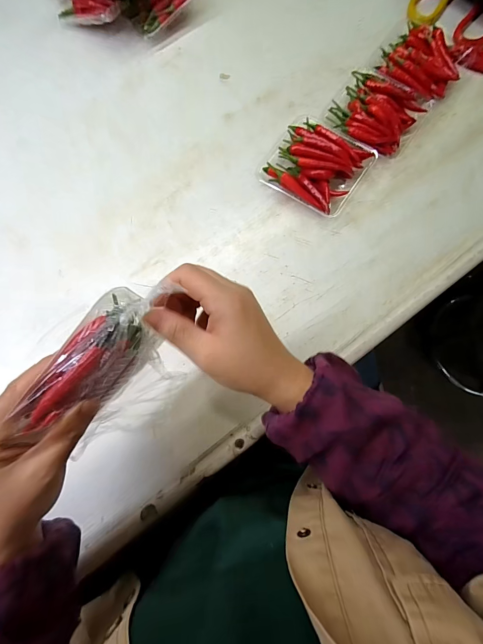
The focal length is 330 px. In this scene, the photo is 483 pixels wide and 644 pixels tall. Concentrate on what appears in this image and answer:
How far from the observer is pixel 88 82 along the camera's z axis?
0.520 meters

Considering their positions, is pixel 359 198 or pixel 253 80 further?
pixel 253 80

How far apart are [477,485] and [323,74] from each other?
0.581 metres

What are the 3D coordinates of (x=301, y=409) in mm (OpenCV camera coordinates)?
(42, 61, 227)

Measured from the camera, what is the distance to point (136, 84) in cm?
51.8

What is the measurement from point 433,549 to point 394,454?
0.064 m

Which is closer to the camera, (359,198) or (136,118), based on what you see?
(359,198)

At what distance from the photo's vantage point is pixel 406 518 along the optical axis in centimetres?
23.9

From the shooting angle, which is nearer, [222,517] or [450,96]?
[222,517]

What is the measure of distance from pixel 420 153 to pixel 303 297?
283mm

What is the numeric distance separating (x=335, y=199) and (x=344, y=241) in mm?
61

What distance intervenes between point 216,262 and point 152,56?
377 millimetres

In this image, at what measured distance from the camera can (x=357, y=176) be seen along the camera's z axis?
45.6cm

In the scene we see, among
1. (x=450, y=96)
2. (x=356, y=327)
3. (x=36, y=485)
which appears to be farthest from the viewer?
(x=450, y=96)

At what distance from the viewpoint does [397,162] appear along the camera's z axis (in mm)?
465

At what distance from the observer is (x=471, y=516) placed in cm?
21.9

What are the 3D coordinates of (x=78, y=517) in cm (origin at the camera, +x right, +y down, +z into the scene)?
(-17.8, 21.3, 35.9)

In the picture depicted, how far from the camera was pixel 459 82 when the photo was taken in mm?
494

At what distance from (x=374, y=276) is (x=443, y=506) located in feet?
0.895

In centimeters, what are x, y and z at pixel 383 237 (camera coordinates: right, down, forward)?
(19.4, -11.5, 44.9)

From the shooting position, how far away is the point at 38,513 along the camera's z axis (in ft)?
0.747

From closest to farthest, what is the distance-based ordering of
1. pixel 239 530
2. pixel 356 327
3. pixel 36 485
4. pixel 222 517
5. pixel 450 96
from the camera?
pixel 36 485, pixel 239 530, pixel 222 517, pixel 356 327, pixel 450 96

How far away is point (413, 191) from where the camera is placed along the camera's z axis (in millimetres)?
462
